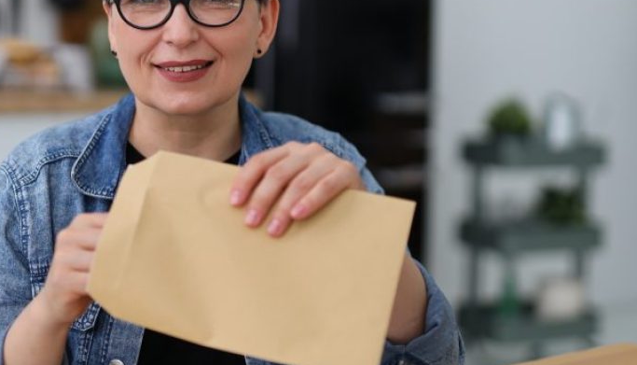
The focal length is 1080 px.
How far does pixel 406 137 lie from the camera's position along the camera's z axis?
352 cm

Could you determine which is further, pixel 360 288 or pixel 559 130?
pixel 559 130

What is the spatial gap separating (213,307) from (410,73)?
8.84 feet

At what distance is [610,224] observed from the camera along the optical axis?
4820 millimetres

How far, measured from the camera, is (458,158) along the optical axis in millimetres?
4206

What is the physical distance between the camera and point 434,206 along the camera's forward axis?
4165 mm

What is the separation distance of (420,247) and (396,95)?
539 millimetres

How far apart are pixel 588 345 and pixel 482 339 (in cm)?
41

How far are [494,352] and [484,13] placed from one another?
1.29 meters

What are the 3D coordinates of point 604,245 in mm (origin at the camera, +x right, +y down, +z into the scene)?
(1248, 271, 4806)

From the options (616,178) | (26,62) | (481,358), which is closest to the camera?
(26,62)

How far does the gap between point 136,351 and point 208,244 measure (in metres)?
0.34

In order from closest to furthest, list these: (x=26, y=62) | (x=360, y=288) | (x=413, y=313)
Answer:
(x=360, y=288) < (x=413, y=313) < (x=26, y=62)

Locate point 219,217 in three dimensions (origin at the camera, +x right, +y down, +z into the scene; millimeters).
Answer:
(-82, 29, 897)

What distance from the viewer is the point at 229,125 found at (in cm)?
133

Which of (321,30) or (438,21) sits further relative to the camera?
(438,21)

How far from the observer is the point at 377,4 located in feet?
11.0

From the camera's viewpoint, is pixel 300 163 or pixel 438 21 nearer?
pixel 300 163

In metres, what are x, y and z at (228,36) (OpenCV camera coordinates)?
(-0.10, -0.16, 1.17)

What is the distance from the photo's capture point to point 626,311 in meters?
4.78

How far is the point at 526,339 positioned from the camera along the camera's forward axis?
379 cm

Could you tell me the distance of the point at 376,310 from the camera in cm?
87

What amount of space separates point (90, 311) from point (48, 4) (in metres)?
2.27
